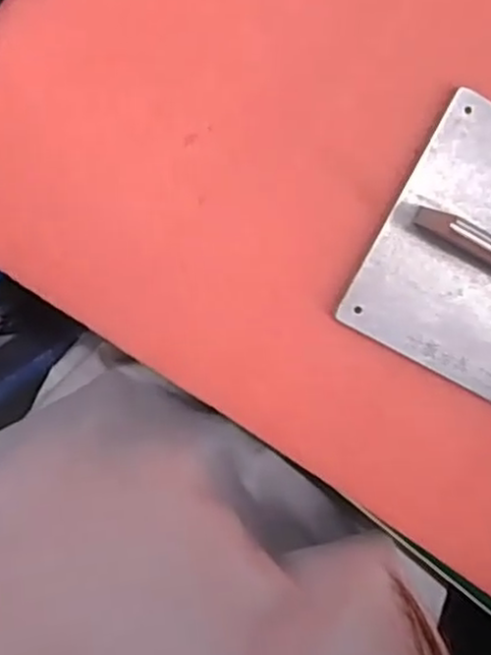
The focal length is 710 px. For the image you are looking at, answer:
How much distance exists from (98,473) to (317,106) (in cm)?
21.5

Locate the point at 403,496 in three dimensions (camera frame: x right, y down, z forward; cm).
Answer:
(9.2, 9.4, 42.4)

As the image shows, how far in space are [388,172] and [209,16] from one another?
126 millimetres

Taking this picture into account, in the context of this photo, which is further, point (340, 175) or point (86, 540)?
point (340, 175)

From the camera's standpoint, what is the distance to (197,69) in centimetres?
35.1

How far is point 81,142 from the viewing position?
1.175 feet

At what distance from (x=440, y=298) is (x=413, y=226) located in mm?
43

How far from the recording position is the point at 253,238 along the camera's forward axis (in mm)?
377

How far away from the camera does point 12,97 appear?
0.35 metres

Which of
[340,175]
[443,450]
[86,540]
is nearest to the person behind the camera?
[86,540]

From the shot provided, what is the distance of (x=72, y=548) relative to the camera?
0.29m

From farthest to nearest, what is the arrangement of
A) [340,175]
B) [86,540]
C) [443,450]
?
[443,450]
[340,175]
[86,540]

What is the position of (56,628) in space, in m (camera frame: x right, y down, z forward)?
(-0.061, 0.095, 0.251)

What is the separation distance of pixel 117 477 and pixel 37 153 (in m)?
0.17

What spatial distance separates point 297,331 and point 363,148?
0.348ft

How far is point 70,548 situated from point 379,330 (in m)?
0.19

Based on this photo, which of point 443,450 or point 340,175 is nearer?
point 340,175

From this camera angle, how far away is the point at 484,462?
1.380 feet

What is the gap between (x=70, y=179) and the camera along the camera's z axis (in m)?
0.36

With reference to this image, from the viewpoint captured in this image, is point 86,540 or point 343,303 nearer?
point 86,540

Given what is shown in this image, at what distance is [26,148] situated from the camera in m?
0.36

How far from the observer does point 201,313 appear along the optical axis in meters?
0.38

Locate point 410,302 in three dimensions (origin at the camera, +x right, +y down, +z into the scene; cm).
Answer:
(9.0, -1.6, 38.2)
